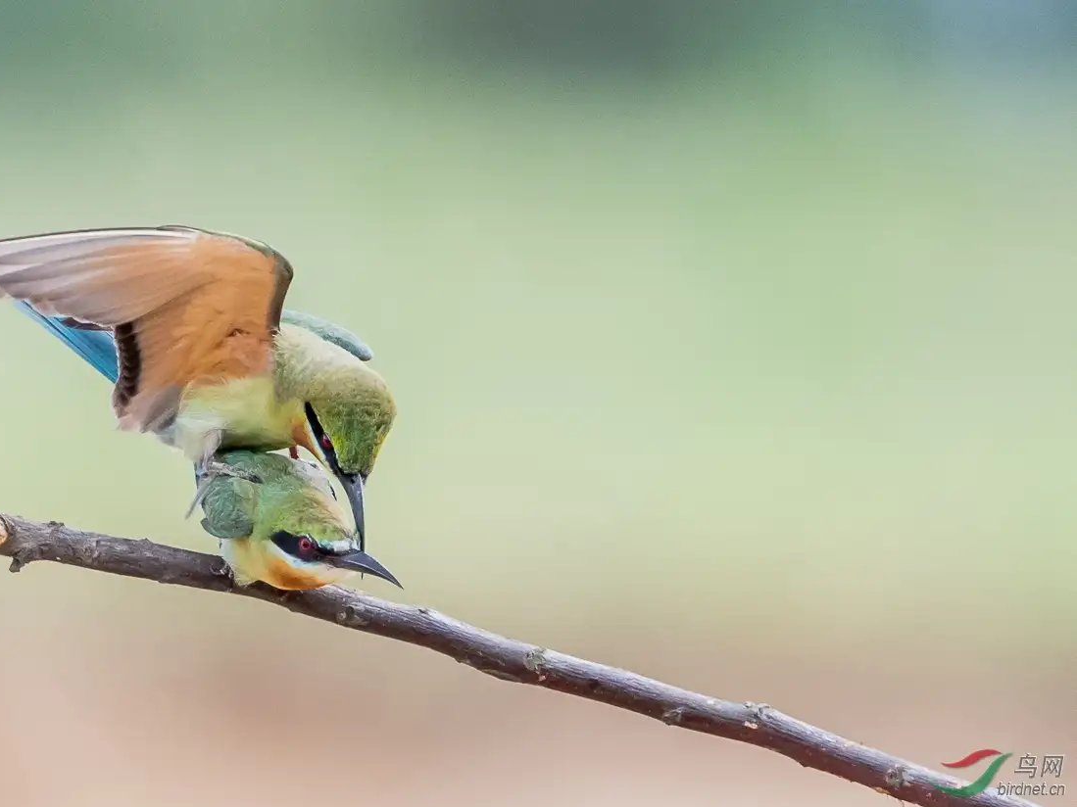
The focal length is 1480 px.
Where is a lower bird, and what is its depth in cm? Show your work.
Location: (282, 522)
Edges: (210, 479), (400, 587)
Span in pixels = √((400 − 210)² + (587 − 479)²) = 219 px
Physical span ≈ 7.6 cm
Distance = focal length × physical span ÷ span in pixels = 1480 × 7.6 ÷ 219 = 51.4 cm
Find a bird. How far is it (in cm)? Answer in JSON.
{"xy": [196, 343], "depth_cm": 56.1}
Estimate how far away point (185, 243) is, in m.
0.522
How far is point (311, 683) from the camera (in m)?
0.808
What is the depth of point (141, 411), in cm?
57.7
